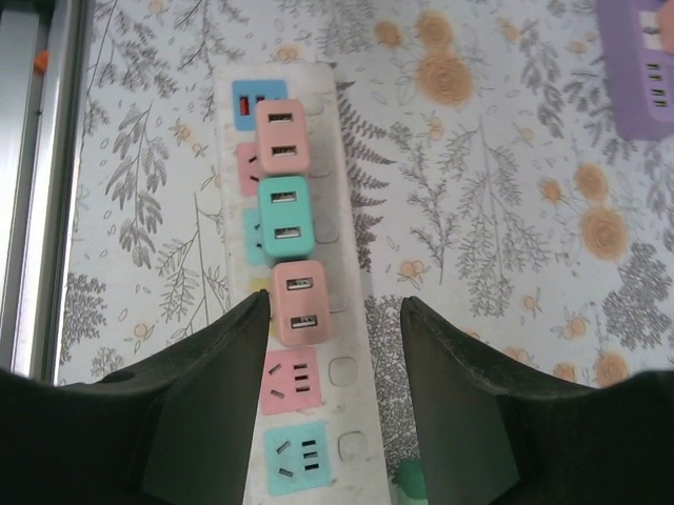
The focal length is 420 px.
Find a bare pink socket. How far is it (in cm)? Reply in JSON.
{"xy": [290, 381], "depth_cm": 23.2}
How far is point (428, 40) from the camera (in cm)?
32.4
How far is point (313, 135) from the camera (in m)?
0.260
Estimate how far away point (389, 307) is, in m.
0.281
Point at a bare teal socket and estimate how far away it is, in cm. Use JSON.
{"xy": [295, 458], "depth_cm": 22.6}
